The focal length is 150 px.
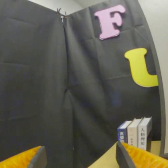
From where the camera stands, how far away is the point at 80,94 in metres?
1.24

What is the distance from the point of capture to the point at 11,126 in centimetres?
77.5

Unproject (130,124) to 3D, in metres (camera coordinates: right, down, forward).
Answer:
(0.229, 0.224, 0.648)

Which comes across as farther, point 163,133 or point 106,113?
point 106,113

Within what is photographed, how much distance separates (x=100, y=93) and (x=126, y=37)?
573 millimetres

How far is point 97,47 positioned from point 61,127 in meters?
0.83

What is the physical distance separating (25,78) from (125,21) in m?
0.98

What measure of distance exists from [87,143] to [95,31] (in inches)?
46.53

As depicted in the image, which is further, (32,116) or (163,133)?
(32,116)

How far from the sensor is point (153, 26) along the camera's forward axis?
18.75 inches

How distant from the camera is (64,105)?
1.20 meters

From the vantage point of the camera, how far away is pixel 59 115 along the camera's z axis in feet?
3.69

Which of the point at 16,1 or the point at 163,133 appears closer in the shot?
the point at 163,133

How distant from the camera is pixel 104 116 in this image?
46.18 inches

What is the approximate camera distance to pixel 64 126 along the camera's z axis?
114.8 cm

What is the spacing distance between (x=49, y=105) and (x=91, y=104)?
0.36m

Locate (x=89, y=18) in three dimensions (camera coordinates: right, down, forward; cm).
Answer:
(5.7, -72.9, 126.5)

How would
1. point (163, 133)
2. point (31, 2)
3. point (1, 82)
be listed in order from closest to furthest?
point (163, 133)
point (1, 82)
point (31, 2)

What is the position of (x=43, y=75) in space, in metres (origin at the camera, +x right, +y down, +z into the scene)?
(-0.311, -0.069, 1.070)

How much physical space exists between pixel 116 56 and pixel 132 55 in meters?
0.13

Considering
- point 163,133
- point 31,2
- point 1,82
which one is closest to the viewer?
point 163,133

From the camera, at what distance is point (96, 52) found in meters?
1.21

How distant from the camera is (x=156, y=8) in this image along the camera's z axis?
458mm
